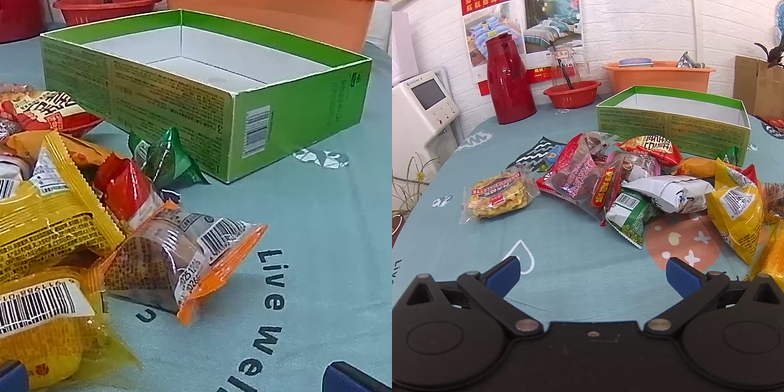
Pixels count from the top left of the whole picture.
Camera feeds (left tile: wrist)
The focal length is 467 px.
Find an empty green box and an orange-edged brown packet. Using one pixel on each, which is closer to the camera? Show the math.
Empty green box: pixel (208, 94), depth ≈ 30.4 cm
Orange-edged brown packet: pixel (183, 259), depth ≈ 20.9 cm
Depths: 20.9 < 30.4
Closer: orange-edged brown packet
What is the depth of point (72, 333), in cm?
17.7
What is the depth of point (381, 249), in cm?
27.5
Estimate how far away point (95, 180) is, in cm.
26.3
